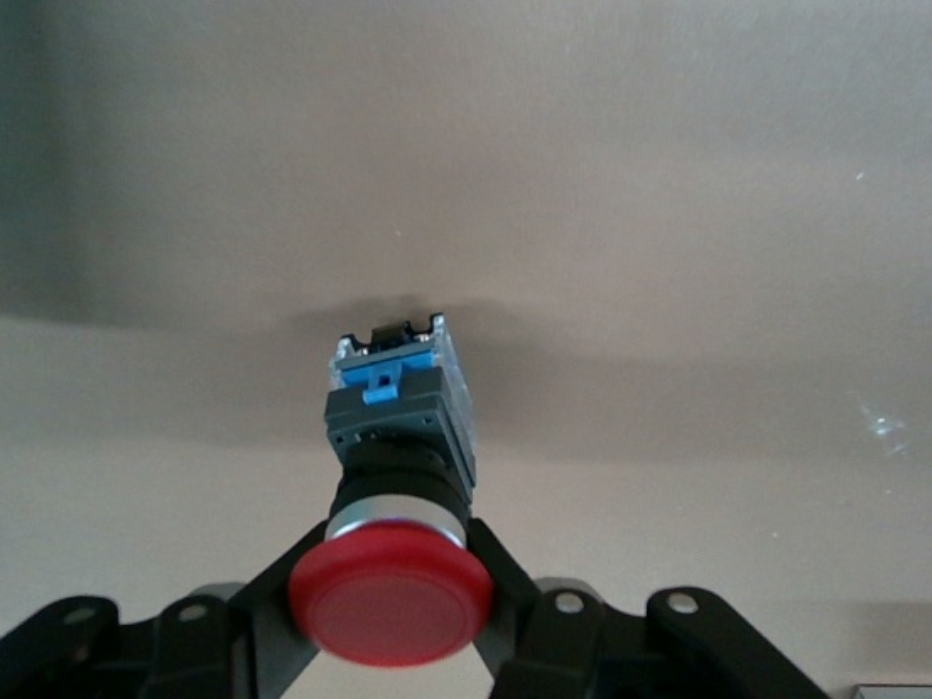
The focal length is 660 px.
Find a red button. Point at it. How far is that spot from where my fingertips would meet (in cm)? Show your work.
Where the fingertips would meet: at (403, 548), depth: about 16.4 cm
Red button: at (392, 606), depth: about 12.1 cm
Forward = object depth - fingertip depth = 12.1 - 16.4 = -4.3 cm
Right of the fingertips: about 0.1 cm
Down from the fingertips: about -0.6 cm
Total distance = sqrt(forward^2 + right^2 + down^2) = sqrt((-4.3)^2 + 0.1^2 + (-0.6)^2) = 4.3 cm
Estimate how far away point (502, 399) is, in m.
0.209
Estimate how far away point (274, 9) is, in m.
0.160
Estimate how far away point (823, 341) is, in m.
0.199
